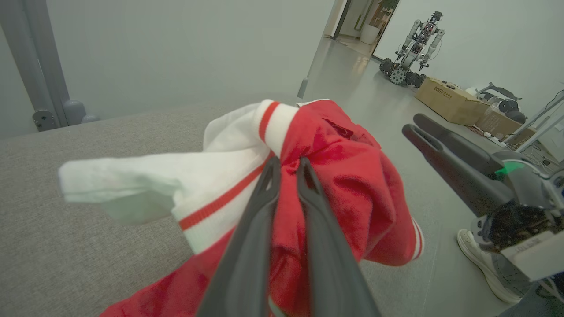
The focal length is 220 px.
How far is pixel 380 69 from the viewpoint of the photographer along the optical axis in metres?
3.036

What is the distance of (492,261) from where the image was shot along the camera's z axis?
27.06 inches

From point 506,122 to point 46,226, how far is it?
309.6cm

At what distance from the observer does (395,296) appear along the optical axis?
24.2 centimetres

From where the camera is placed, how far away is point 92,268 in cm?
16.0

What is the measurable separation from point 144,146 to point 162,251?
0.148 meters

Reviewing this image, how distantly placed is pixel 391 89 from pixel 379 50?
49.77 inches

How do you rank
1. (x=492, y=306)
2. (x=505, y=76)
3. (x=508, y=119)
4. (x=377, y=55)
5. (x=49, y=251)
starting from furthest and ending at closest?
(x=377, y=55), (x=505, y=76), (x=508, y=119), (x=492, y=306), (x=49, y=251)

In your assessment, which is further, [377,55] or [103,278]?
[377,55]

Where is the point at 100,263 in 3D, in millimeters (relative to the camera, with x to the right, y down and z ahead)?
(-145, 90, 164)

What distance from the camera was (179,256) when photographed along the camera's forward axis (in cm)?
18.9

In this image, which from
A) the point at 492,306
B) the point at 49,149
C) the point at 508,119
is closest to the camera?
the point at 49,149

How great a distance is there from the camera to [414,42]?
8.864ft

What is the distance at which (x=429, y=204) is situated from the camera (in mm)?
401

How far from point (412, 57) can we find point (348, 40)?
6.032ft

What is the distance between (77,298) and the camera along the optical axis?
0.144 metres

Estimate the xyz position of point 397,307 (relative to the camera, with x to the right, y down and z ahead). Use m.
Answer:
(0.129, 0.175, 0.234)

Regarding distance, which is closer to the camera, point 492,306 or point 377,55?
point 492,306

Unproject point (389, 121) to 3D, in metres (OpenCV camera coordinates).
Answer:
(0.820, -0.233, 1.643)

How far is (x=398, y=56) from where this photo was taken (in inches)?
109.51

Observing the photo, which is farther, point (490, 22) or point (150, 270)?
point (490, 22)

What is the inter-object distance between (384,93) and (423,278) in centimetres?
230.5

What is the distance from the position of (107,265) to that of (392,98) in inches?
96.88
